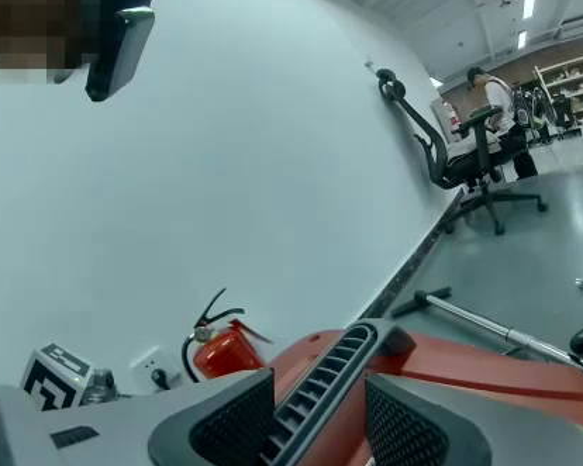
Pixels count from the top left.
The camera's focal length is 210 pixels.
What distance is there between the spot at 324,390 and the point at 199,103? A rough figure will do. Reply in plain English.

The distance from the spot at 324,390 to the point at 199,103 is 79 cm.

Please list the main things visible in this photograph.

Gripper, fire extinguisher, wall socket, marker cube, office chair, person, metal pole

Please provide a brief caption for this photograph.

Robot gripper near red equipment in a workshop

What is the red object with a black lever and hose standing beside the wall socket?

It is a fire extinguisher.

